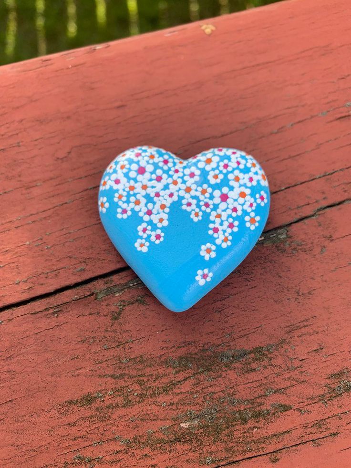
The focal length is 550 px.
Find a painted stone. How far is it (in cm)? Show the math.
Position in the image: (184, 217)
Edges: (102, 223), (268, 210)
Size in the image = sqrt((268 - 102)^2 + (223 - 210)^2) = 167 px
Actual size: about 6.8 cm
Depth = focal length * actual size / size in the image = 550 * 6.8 / 167 = 22.4 cm
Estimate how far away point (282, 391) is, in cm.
23.1
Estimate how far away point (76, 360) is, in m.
0.233
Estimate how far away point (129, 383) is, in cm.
23.1
